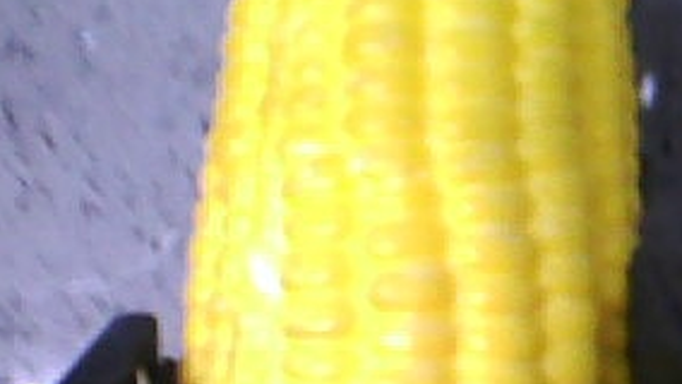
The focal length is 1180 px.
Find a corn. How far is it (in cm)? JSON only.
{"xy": [428, 174], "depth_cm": 9.9}
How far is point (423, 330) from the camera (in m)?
0.094
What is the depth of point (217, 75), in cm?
16.5
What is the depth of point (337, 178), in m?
0.099
